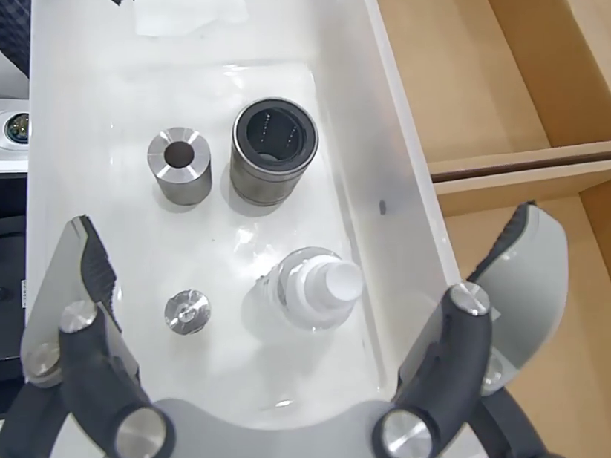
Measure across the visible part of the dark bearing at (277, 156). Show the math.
Actual size ≈ 5.0 cm
Endpoints: (232, 127), (303, 173)
Size in the image = sqrt((303 - 232)^2 + (173 - 127)^2) = 85 px
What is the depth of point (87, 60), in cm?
27.1
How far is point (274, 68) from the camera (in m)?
0.307
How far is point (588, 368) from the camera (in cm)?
26.7
